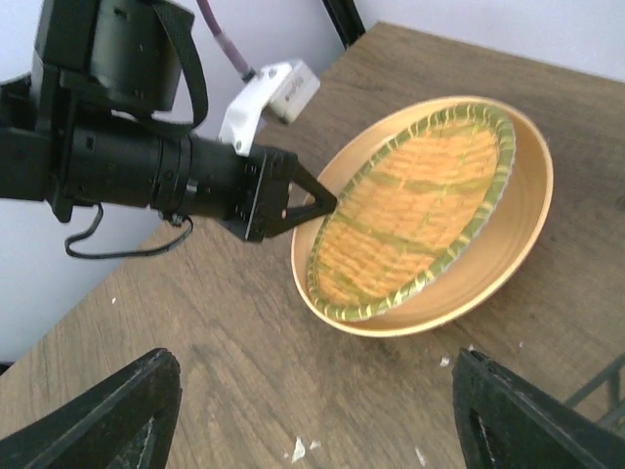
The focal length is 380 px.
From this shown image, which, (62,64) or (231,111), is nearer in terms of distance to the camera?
(62,64)

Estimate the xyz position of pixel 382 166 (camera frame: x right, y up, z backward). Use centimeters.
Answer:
(6.0, 5.6, -31.7)

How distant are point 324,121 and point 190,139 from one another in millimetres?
234

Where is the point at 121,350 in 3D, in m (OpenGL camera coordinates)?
(-0.210, -0.129, -0.420)

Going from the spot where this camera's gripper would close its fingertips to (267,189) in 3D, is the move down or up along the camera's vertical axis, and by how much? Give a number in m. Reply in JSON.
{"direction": "up", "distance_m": 0.065}

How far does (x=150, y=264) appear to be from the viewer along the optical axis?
47.4 cm

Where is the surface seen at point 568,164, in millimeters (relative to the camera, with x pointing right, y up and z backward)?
(193, 52, -281)

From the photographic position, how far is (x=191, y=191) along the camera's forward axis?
0.246m

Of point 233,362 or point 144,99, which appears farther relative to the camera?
point 233,362

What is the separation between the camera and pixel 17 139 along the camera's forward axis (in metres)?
0.178

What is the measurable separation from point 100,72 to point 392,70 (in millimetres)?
333

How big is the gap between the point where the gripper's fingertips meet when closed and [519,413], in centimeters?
4.6

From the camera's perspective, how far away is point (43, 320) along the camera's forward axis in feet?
1.874

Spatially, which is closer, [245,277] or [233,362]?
[233,362]

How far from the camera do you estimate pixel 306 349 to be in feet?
1.015

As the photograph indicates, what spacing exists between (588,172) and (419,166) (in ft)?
0.390

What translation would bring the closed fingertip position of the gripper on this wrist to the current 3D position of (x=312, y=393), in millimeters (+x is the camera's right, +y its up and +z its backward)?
(-1, -86, -193)

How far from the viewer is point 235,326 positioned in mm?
357

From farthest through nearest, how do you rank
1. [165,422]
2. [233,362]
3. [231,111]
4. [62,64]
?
[233,362] → [231,111] → [62,64] → [165,422]

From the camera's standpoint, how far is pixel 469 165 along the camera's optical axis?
242mm

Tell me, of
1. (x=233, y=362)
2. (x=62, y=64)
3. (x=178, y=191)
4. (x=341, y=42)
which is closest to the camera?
(x=62, y=64)

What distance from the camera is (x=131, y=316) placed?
0.441m

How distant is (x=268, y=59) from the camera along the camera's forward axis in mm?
536

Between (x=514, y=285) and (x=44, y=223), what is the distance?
1.805 ft

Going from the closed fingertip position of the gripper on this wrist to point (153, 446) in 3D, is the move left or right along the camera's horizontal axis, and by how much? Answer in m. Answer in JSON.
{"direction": "left", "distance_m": 0.035}

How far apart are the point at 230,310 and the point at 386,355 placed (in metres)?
0.164

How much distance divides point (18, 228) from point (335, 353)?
1.485ft
